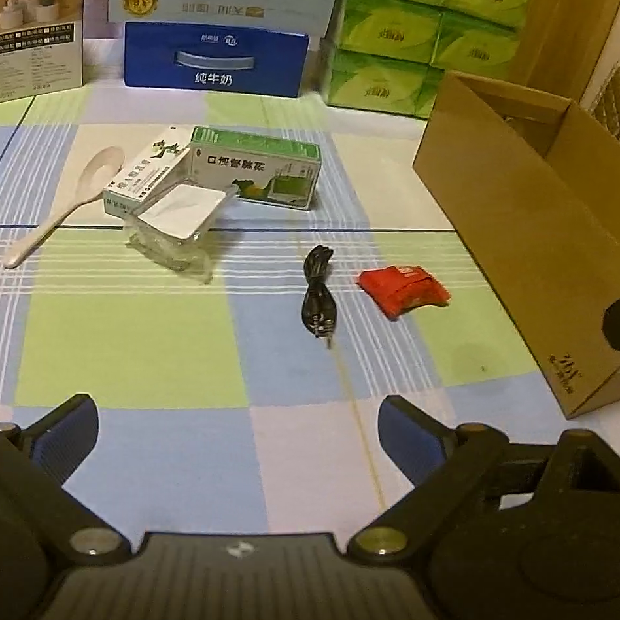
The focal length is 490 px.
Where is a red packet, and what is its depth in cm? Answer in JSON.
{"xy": [397, 288], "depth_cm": 37.3}
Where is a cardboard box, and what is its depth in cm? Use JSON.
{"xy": [568, 226], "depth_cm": 31.3}
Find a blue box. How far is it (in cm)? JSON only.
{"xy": [183, 55], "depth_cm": 55.8}
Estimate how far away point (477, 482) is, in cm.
7.4
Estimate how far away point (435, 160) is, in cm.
49.3
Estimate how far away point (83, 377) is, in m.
0.302
